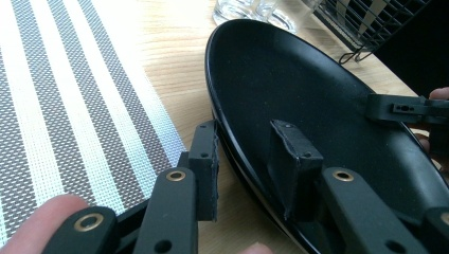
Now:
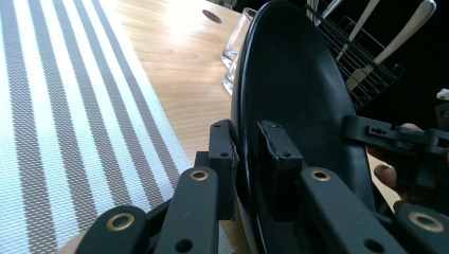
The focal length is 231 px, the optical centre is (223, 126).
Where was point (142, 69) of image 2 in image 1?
[106, 0]
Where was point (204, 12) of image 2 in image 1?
out of view
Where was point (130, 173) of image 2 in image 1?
[79, 112]
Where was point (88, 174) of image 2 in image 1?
[18, 112]
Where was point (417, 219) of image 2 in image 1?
on the gripper
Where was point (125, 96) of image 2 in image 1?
[80, 29]
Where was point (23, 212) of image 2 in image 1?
out of view
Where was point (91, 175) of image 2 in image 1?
[23, 114]
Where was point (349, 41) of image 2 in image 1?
out of view
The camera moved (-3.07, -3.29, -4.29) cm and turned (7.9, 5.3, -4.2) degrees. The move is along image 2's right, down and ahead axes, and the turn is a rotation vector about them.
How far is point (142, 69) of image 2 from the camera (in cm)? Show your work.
Same point in image 1: (106, 0)
Lens distortion: small
Without the rotation = (106, 0) rotated by (-7.9, -5.3, 4.2) degrees = (95, 25)
Disparity in x = 95 - 142 = -47 px
Pixels from centre = 95 - 223 = -128 px
Depth = (focal length · move right - pixels from centre · move ahead) / disparity = (231 · (-3.07) - (-128) · (-4.29)) / (-47) = (-709.17 - 549.12) / (-47) = -1258.29 / (-47) = 26.8 cm
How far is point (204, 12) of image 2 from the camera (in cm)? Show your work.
Same point in image 1: out of view, so can't triangulate
Depth by eye ≈ 50.4 cm
